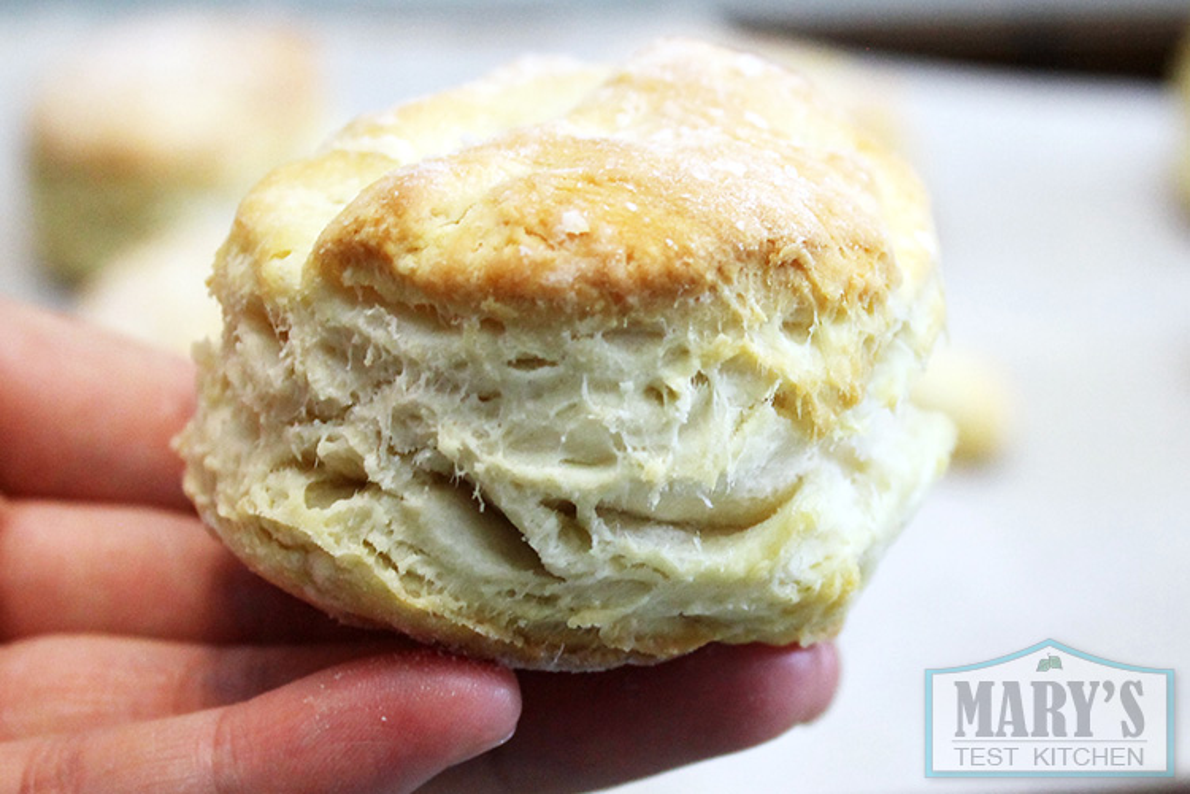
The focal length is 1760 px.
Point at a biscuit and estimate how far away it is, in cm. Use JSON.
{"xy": [579, 366], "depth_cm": 14.3}
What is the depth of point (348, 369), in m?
0.149
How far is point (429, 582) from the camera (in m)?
0.150
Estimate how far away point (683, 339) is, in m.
0.144
